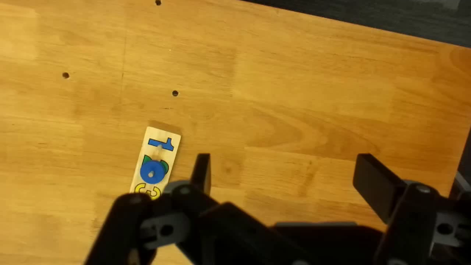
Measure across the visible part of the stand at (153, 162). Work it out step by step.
True size ≈ 5.5 cm
Edges: (138, 158), (172, 168)
Apparent size = √((172 - 138)² + (168 - 158)²) = 35 px
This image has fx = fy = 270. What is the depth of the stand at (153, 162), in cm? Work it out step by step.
Depth = focal length × true size / apparent size = 270 × 5.5 / 35 = 42.4 cm
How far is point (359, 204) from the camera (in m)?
0.474
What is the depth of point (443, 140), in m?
0.464
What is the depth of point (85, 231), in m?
0.448
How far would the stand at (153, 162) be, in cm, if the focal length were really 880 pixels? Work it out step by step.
Depth = focal length × true size / apparent size = 880 × 5.5 / 35 = 138.3 cm
